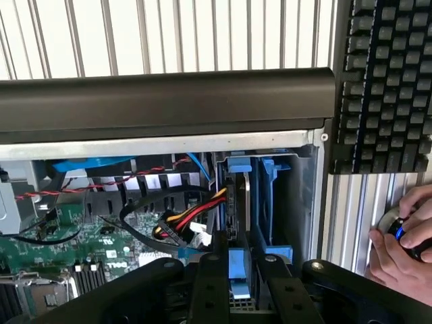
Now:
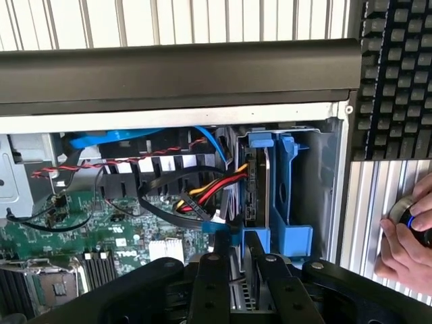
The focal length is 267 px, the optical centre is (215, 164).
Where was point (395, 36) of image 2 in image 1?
[380, 53]
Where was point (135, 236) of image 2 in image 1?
[125, 248]
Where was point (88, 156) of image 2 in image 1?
[74, 175]
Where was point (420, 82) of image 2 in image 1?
[406, 97]
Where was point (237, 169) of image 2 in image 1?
[216, 194]
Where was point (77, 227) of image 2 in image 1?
[67, 239]
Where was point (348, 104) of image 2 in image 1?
[323, 131]
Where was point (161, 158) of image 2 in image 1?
[146, 176]
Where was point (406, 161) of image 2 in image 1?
[394, 174]
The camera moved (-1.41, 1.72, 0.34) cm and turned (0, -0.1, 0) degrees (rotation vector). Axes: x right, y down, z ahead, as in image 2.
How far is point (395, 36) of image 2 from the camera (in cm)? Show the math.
Same point in image 1: (380, 53)
Lens distortion: small
Without the rotation = (380, 53) rotated by (0, 0.1, 0) degrees = (381, 53)
Shift in y = 53 - 36 = 17 px
Pixels from centre = 53 - 164 = -111 px
Depth = (focal length · move down - pixels from centre · move ahead) / shift = (267 · 1.72 - (-111) · 0.34) / 17 = (459.24 - (-37.74)) / 17 = 496.98 / 17 = 29.2 cm
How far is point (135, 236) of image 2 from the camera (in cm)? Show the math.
Same point in image 1: (125, 248)
Lens distortion: small
Without the rotation = (125, 248) rotated by (0, 0.1, 0) degrees = (126, 248)
Shift in y = 248 - 236 = 12 px
Pixels from centre = 248 - 164 = 84 px
Depth = (focal length · move down - pixels from centre · move ahead) / shift = (267 · 1.72 - 84 · 0.34) / 12 = (459.24 - 28.56) / 12 = 430.68 / 12 = 35.9 cm
